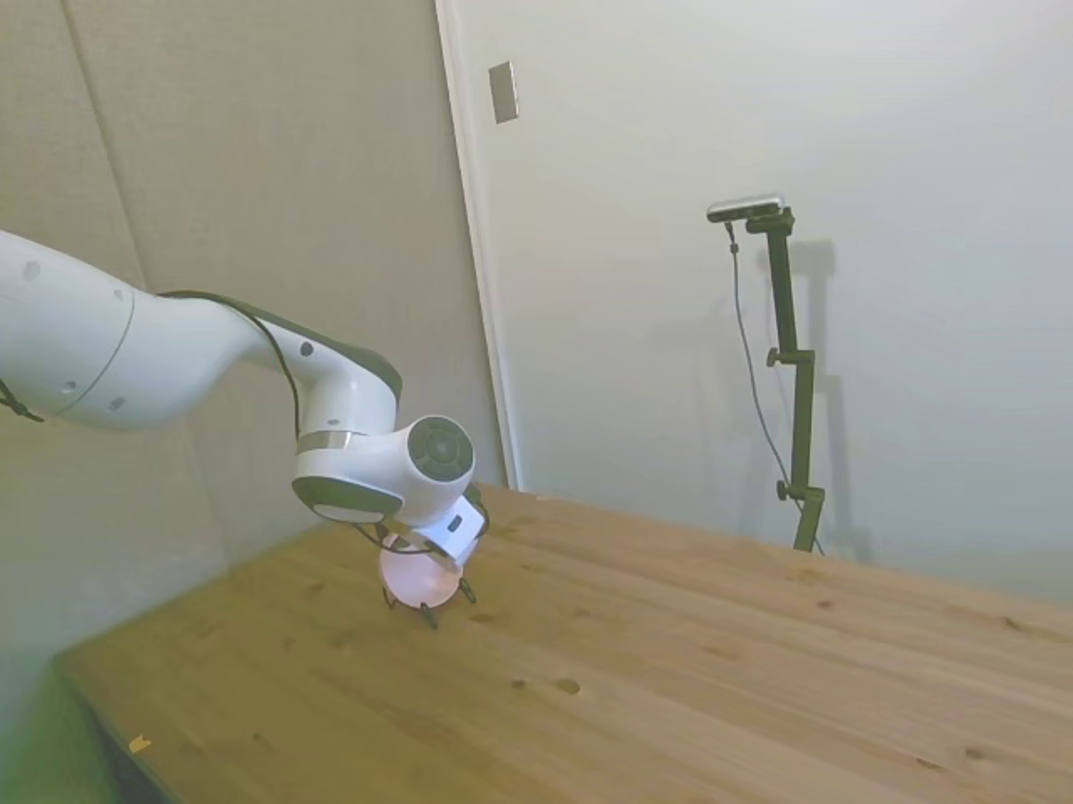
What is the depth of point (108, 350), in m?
0.449
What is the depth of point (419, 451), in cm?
62.9
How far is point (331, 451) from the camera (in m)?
0.636
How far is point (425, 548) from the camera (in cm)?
82.6
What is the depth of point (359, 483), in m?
0.636
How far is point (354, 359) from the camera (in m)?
0.682
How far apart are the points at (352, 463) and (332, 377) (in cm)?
9.8
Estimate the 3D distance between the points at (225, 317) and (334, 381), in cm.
14.0
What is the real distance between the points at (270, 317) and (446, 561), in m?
0.373
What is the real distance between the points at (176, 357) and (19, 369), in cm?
9.4
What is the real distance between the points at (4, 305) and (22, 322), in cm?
1.3
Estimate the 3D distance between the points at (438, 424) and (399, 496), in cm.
8.2
